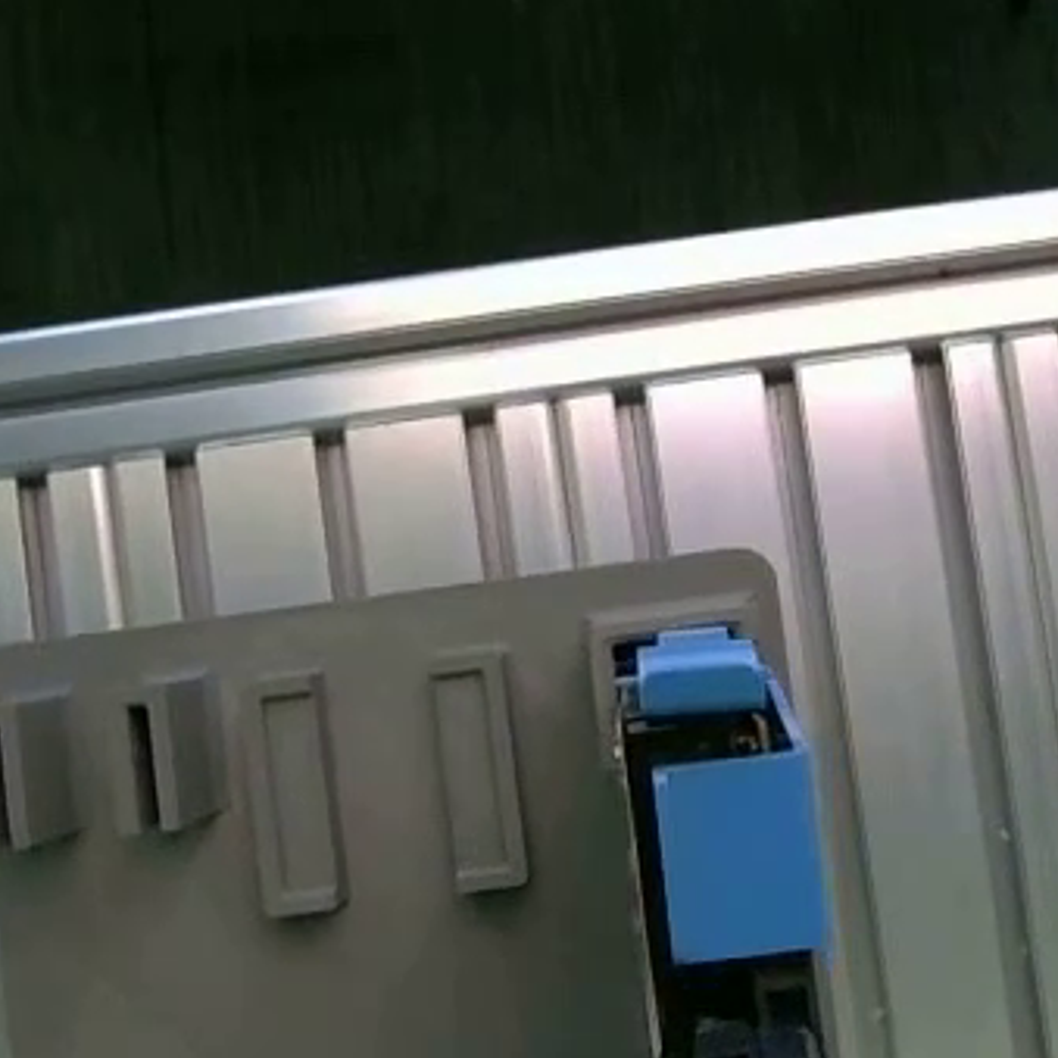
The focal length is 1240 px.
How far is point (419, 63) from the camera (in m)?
1.15
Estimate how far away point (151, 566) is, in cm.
31.9
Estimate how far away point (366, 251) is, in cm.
113.5
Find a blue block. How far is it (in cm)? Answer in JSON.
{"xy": [734, 816], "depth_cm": 16.3}
